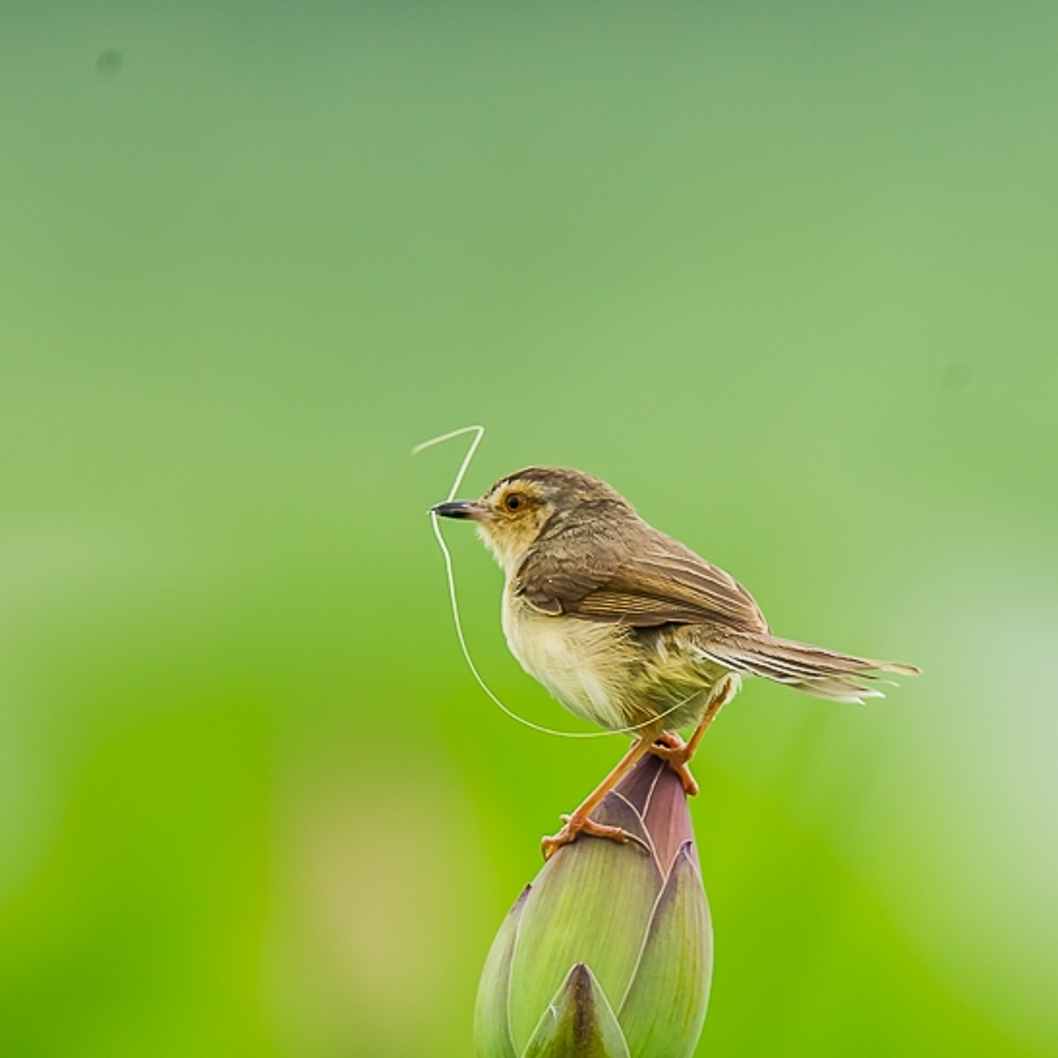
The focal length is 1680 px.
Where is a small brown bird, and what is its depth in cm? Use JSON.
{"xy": [629, 621], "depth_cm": 40.5}
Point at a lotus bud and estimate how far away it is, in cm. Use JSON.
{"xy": [598, 971], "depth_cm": 30.5}
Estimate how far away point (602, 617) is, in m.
0.411
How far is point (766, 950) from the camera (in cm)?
56.5
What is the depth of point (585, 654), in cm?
41.1
